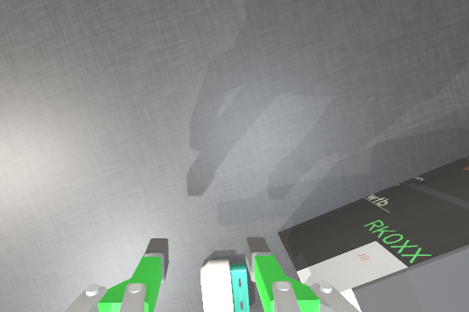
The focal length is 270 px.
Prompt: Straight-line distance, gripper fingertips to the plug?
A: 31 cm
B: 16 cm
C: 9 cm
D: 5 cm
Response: D

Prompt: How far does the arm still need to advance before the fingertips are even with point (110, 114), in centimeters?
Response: 4 cm

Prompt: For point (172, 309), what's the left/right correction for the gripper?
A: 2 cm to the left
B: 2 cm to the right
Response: A

